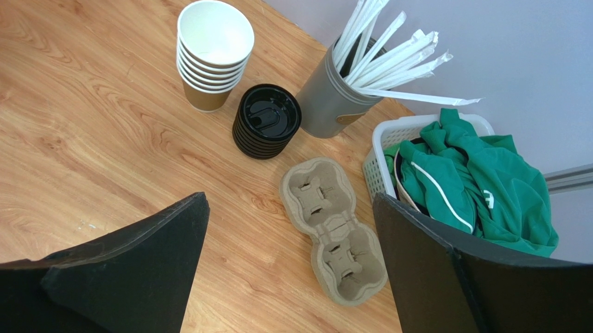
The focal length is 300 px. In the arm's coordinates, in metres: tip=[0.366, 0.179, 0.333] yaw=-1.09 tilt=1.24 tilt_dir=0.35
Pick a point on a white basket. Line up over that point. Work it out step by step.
White basket: at (390, 135)
Where the gripper would land: (219, 246)
Gap right in the picture: about 0.249 m
Gap up in the picture: about 0.173 m
Picture right, in the arm's axes = (cos(yaw), sin(yaw)) = (cos(-1.09), sin(-1.09)) = (0.462, -0.887)
Picture up, in the arm's axes = (-sin(yaw), cos(yaw)) = (0.887, 0.462)
Move = gap right * picture right + gap up * picture up = 0.249 * (0.462, -0.887) + 0.173 * (0.887, 0.462) = (0.268, -0.141) m
New position = tip + move = (0.366, 0.179) + (0.268, -0.141) = (0.634, 0.038) m
Distance to move = sqrt(0.268^2 + (-0.141)^2) = 0.303 m
Lined up before moving (within 0.02 m)? 0.303 >= 0.02, so no
